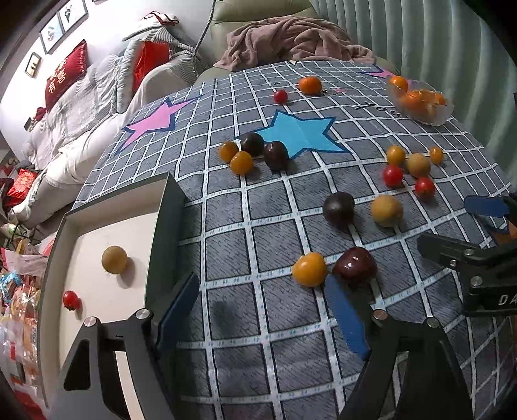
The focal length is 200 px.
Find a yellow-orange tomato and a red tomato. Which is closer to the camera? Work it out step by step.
Yellow-orange tomato: pixel (309, 270), depth ~ 11.6 cm
Red tomato: pixel (392, 174), depth ~ 14.8 cm
Comparison: 11.6 < 14.8
Closer to the camera: yellow-orange tomato
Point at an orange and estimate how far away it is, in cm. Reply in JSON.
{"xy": [309, 85], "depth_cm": 26.5}
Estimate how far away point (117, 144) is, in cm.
33.2
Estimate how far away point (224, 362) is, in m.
0.105
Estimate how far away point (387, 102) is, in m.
0.252
